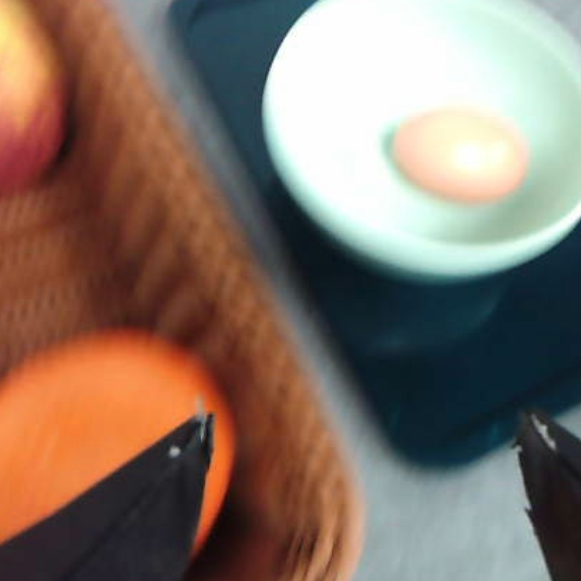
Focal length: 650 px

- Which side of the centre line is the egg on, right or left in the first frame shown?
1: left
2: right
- 2
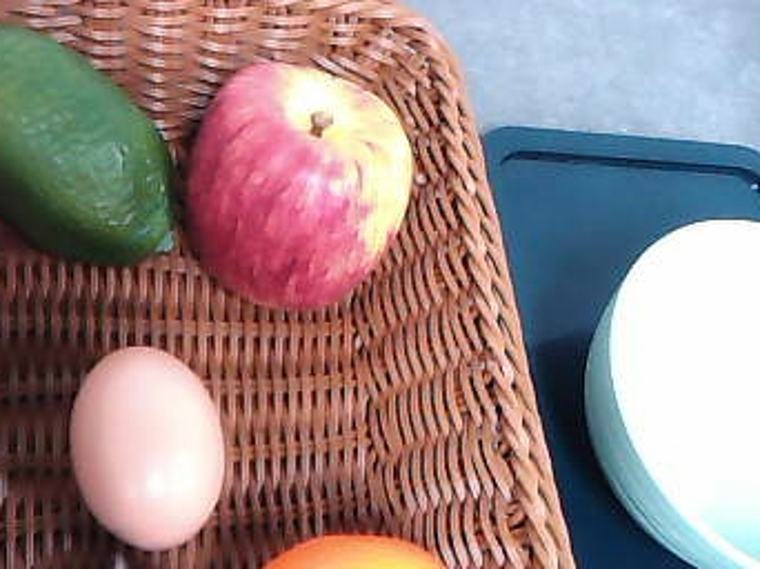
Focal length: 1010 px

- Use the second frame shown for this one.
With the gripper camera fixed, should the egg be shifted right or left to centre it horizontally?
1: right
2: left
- 1
